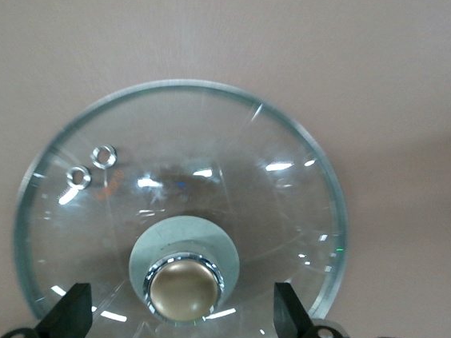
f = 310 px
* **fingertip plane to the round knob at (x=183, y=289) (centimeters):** 0.7
